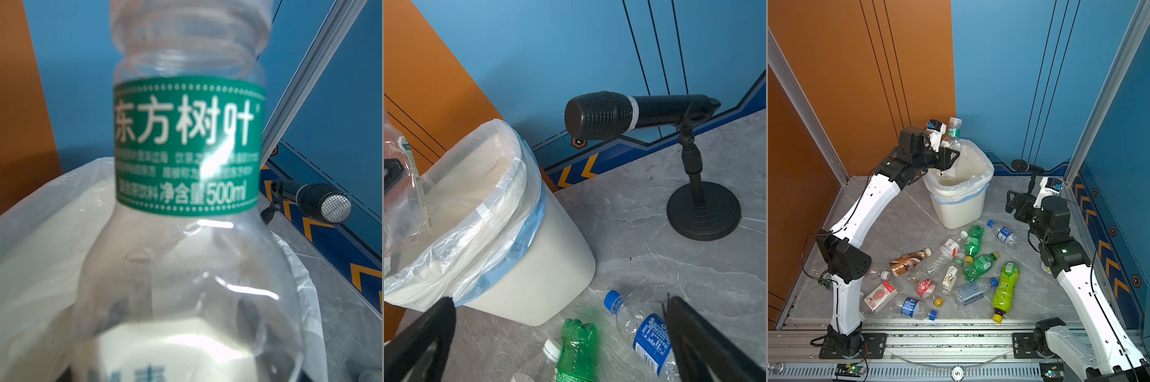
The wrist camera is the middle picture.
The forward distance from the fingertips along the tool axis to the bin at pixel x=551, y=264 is 18.6 centimetres.
